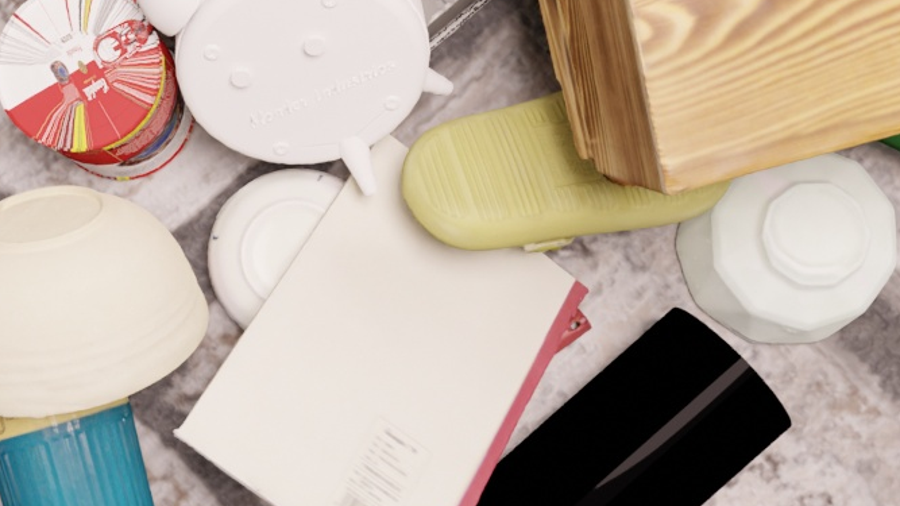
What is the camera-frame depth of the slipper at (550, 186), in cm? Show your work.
Edge pixels: (435, 237), (728, 183)
Real size parallel to the image plane: about 16.1 cm
Apparent size = sqrt((728 - 435)^2 + (237 - 183)^2) = 298 px
Focal length: about 1240 px
Distance = focal length * real size / apparent size = 1240 * 16.1 / 298 = 67.0 cm
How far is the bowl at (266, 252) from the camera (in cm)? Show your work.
Edge pixels: (328, 173), (229, 317)
Real size parallel to the image plane: about 9.8 cm
Apparent size = sqrt((328 - 229)^2 + (317 - 173)^2) = 175 px
Distance = focal length * real size / apparent size = 1240 * 9.8 / 175 = 69.4 cm
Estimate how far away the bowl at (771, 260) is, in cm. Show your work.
Edge pixels: (674, 246), (897, 245)
Real size parallel to the image plane: about 12.2 cm
Apparent size = sqrt((897 - 674)^2 + (246 - 245)^2) = 223 px
Distance = focal length * real size / apparent size = 1240 * 12.2 / 223 = 67.8 cm
